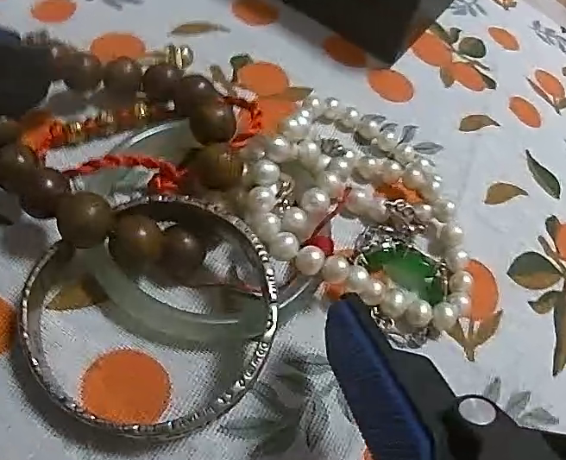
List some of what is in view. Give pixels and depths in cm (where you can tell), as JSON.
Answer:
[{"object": "pale jade bangle", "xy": [185, 308]}, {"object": "pearl strand", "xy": [341, 187]}, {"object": "green pendant", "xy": [405, 269], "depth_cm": 16.0}, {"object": "red cord", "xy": [165, 173]}]

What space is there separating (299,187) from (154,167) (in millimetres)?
42

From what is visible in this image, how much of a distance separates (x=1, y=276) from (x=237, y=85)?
0.356 ft

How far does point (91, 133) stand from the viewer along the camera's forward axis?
0.159m

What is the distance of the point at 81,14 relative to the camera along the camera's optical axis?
0.631 ft

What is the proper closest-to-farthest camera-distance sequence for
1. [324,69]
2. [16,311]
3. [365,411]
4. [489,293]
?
[365,411]
[16,311]
[489,293]
[324,69]

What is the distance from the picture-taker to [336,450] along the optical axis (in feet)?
0.416

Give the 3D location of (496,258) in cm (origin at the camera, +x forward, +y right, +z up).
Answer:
(17.6, 7.5, -1.1)

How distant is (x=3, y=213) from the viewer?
136mm

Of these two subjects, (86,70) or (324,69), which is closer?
(86,70)

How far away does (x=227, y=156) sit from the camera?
0.146 meters

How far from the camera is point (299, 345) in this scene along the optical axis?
0.460 ft

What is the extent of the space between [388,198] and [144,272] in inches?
3.26

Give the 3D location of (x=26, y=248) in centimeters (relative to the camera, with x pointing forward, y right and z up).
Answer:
(13.2, -6.9, -0.6)

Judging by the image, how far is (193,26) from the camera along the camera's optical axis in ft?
0.669

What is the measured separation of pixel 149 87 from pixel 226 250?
0.058 meters

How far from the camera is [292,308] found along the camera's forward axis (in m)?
0.146

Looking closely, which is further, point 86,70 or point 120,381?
point 86,70
